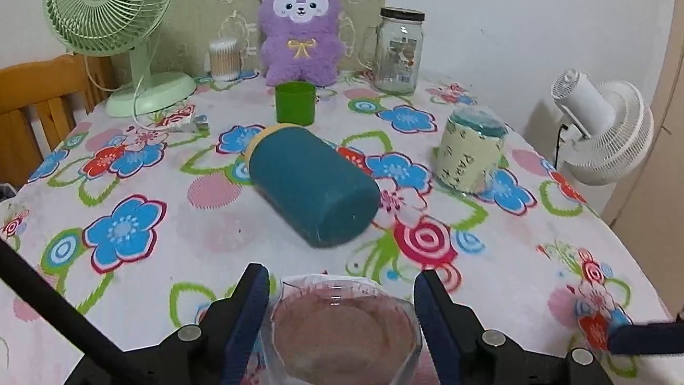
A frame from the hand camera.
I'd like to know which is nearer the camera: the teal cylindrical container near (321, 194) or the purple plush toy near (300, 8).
The teal cylindrical container.
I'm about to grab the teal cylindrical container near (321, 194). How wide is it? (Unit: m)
~0.064 metres.
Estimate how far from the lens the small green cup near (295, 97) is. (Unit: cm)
~37.6 centimetres.
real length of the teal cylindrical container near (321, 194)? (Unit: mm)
~117 millimetres.
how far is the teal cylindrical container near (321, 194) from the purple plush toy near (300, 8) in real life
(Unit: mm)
~396 millimetres.
